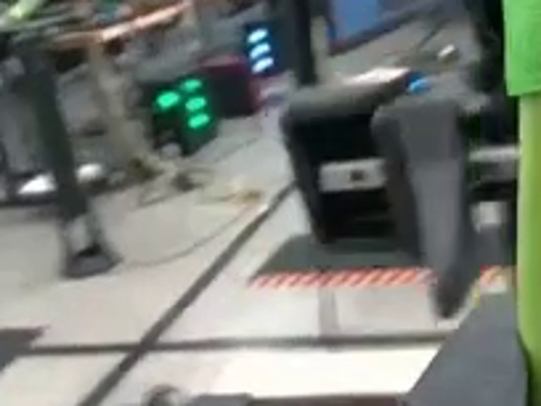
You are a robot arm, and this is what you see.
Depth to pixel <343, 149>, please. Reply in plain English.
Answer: Measured from the camera, pixel <343, 149> is 0.29 m away.
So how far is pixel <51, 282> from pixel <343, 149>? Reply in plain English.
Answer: Going straight from pixel <51, 282> to pixel <343, 149> covers 3.72 m.
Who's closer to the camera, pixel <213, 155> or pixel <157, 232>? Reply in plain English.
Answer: Measured from the camera, the closer of pixel <213, 155> and pixel <157, 232> is pixel <157, 232>.
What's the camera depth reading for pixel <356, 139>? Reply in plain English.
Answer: In this image, the depth of pixel <356, 139> is roughly 0.29 m.
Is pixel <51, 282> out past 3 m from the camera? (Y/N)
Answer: Y
